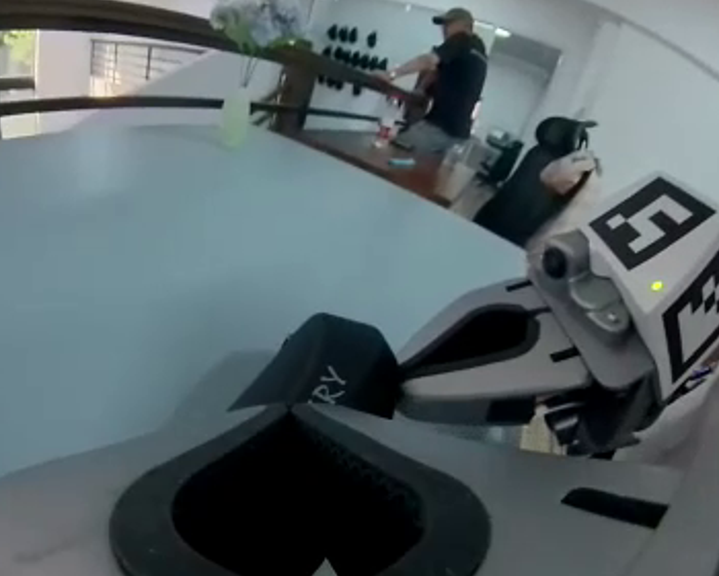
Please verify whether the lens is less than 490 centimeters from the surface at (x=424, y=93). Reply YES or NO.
YES.
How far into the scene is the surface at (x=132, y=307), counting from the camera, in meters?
0.189 meters.
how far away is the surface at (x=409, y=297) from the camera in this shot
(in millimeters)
336 millimeters.
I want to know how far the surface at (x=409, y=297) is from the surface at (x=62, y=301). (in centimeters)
31.7 centimeters.
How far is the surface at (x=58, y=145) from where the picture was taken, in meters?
0.325 meters.
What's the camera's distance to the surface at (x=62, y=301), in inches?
6.3 inches.
